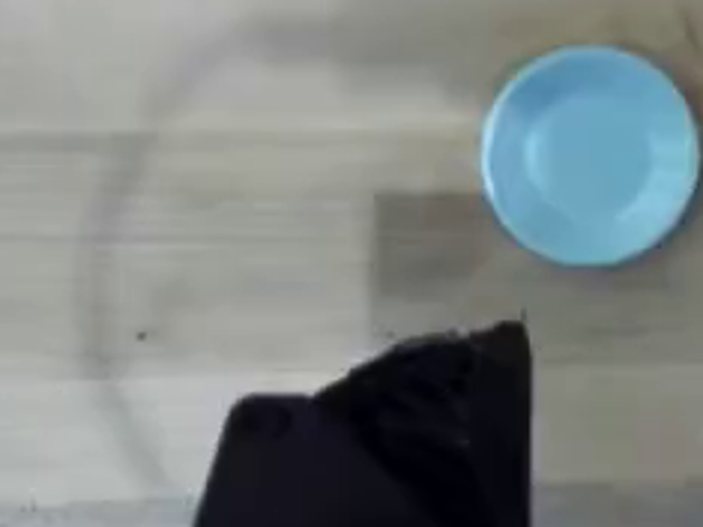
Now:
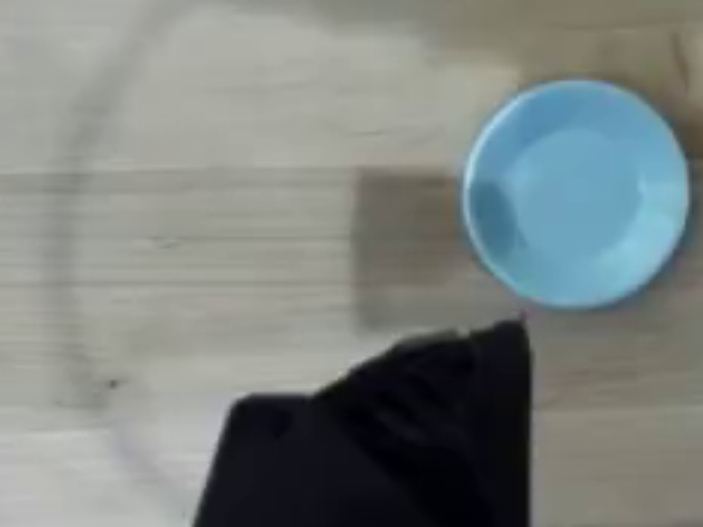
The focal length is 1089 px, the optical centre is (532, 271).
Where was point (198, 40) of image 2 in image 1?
[232, 7]
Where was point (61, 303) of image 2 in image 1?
[96, 258]
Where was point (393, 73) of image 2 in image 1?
[415, 40]
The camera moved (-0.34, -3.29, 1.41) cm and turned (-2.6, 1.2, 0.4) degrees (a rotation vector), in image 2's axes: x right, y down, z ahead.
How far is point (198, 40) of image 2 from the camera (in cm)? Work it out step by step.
Same point in image 1: (232, 7)
Lens distortion: small
Without the rotation = (232, 7) rotated by (2.6, -1.2, -0.4) degrees = (201, -45)
Parallax in y = -45 - 40 = -85 px
Pixels from centre = -45 - 271 = -316 px
Depth = (focal length * move down - pixels from centre * move ahead) / parallax = (1089 * (-3.29) - (-316) * 1.41) / (-85) = (-3582.81 - (-445.56)) / (-85) = -3137.25 / (-85) = 36.9 cm
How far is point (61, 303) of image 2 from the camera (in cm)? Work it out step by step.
Same point in image 1: (96, 258)
Lens distortion: small
Without the rotation = (96, 258) rotated by (2.6, -1.2, -0.4) degrees = (68, 211)
Parallax in y = 211 - 303 = -92 px
Pixels from centre = 211 - 271 = -60 px
Depth = (focal length * move down - pixels from centre * move ahead) / parallax = (1089 * (-3.29) - (-60) * 1.41) / (-92) = (-3582.81 - (-84.6)) / (-92) = -3498.21 / (-92) = 38.0 cm
